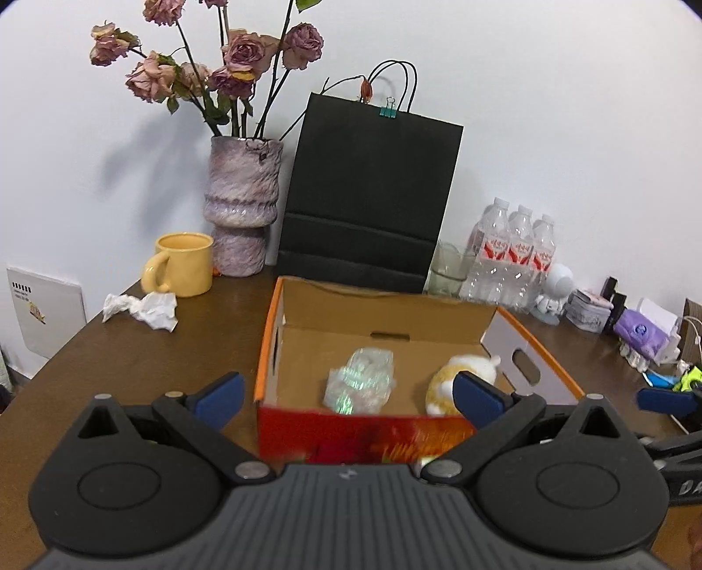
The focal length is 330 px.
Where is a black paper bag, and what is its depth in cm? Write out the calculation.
Pixel: (371, 179)
Opposite edges: (290, 181), (443, 214)
Apparent size = sqrt((443 - 290)^2 + (214 - 181)^2) = 157 px
Real size ≈ 25.0 cm
Distance from the camera = focal length * real size / apparent size = 330 * 25.0 / 157 = 52.5 cm
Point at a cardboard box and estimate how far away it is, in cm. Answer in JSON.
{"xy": [318, 323], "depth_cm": 44.4}
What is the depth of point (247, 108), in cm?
41.3
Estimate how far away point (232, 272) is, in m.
0.549
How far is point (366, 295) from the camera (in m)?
0.434
